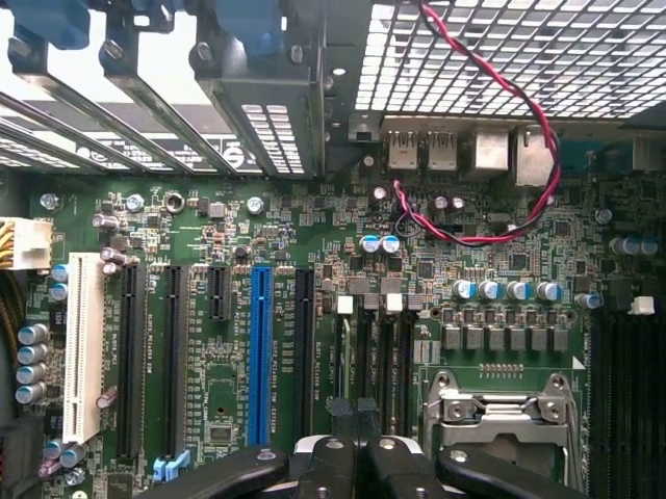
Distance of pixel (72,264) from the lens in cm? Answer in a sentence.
The scene depth at pixel (72,264) is 18.4 centimetres.
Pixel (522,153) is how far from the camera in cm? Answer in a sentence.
The distance between the lens and pixel (522,153) is 17.3 centimetres.
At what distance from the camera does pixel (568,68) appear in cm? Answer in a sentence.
The distance from the camera to pixel (568,68) is 12.4 centimetres.
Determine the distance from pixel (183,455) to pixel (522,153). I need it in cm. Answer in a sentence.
From pixel (183,455) to pixel (522,153) it is 20.7 centimetres.
